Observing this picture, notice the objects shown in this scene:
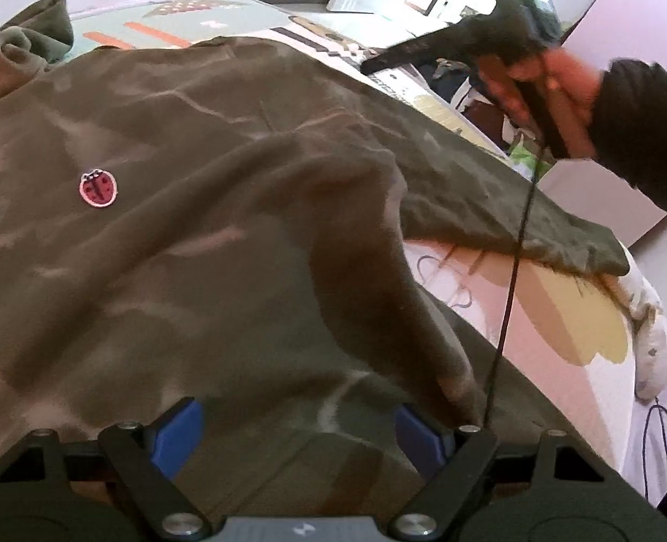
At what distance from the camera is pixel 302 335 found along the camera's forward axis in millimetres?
182

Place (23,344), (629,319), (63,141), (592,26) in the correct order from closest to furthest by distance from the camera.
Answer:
(23,344) < (63,141) < (629,319) < (592,26)

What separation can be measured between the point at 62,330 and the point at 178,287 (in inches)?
2.14

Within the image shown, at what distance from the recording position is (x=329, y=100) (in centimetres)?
33.5

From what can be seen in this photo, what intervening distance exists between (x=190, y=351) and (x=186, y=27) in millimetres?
456

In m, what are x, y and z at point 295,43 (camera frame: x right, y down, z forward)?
(-0.045, -0.303, 0.471)

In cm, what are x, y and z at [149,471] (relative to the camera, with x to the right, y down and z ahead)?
(-3.6, 4.0, 6.7)

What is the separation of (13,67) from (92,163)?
6.35 inches

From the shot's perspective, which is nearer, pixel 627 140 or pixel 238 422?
pixel 238 422

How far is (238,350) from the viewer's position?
0.162 metres

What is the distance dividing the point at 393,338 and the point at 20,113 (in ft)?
0.912

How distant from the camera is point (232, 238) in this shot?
0.641ft

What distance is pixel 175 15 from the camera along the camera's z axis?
1.467ft

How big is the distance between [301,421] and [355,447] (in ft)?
0.086

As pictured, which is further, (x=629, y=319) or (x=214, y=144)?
(x=629, y=319)

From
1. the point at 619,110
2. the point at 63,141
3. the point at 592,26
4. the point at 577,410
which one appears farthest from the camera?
the point at 592,26

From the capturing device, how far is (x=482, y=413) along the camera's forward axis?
220 millimetres

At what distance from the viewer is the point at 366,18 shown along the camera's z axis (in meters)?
2.456

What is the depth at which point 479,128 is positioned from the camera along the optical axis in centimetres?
137.7

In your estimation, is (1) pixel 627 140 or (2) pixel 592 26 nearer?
(1) pixel 627 140

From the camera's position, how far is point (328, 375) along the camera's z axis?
0.178 meters

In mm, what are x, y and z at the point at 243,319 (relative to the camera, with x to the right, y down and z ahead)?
(-39, 21, 171)

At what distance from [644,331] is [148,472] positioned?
589mm
